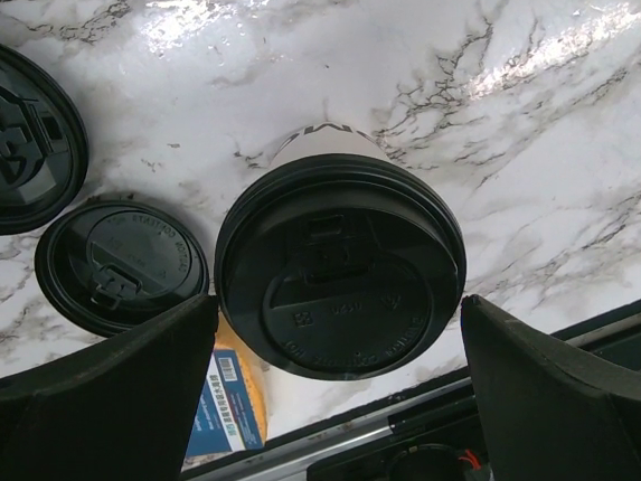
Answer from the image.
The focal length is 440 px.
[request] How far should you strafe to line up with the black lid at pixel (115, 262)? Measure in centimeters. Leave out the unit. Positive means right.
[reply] -13.7
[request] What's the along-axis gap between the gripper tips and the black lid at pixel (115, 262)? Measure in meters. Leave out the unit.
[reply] 0.078
